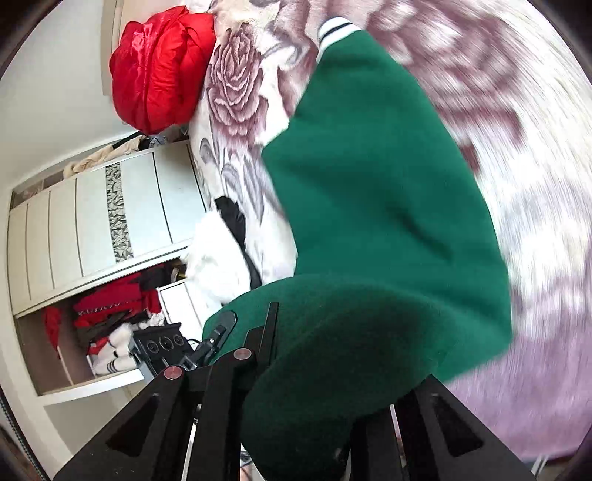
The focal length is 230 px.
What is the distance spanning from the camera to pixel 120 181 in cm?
108.6

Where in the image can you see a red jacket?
(159,70)

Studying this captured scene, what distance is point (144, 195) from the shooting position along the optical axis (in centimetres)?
115.4

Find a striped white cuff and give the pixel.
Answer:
(335, 27)

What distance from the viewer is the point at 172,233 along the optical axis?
3.868ft

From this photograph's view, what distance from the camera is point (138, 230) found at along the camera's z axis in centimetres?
107.4

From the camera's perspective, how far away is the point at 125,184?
3.614ft
